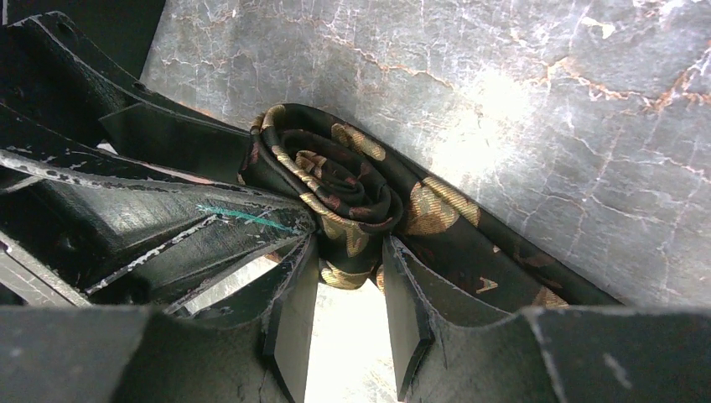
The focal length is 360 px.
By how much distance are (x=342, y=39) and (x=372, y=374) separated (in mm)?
165

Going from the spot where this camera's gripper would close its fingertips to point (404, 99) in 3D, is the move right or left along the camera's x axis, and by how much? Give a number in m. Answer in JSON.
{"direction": "right", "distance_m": 0.022}

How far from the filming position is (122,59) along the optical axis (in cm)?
25.1

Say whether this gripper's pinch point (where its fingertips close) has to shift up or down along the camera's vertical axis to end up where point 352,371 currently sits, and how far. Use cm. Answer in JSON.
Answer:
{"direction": "down", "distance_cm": 7.5}

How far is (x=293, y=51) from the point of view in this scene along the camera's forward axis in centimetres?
17.7

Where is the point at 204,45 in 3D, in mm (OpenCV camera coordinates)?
(-90, -95, 218)

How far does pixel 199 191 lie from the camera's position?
0.121m

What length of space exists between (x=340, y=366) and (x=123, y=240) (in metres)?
0.131

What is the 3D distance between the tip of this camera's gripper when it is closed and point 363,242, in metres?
0.013

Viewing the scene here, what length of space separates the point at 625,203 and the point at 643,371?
0.329ft

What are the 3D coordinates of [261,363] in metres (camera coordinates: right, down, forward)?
(-0.016, 0.027, 0.061)

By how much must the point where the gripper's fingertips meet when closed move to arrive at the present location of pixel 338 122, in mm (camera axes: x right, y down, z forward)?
(-5, -53, 14)

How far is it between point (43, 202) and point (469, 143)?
145 mm

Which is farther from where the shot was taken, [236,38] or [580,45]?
[236,38]

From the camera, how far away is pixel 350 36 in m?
0.157

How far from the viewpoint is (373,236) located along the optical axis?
5.46 inches

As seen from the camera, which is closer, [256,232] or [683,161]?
[683,161]

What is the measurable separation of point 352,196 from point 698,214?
104 millimetres

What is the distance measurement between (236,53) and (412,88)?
113 mm

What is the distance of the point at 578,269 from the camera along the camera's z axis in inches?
4.79

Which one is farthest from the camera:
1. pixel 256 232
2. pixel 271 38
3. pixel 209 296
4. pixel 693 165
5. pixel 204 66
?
pixel 209 296

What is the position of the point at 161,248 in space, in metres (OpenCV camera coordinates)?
(-0.069, 0.016, 0.130)

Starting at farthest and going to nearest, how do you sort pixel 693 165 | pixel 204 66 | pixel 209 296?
pixel 209 296 → pixel 204 66 → pixel 693 165

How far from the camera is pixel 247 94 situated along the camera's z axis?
0.667 ft

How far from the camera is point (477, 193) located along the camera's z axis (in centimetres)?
13.7

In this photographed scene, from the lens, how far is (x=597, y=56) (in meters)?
0.108

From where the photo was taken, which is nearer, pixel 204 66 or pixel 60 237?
pixel 60 237
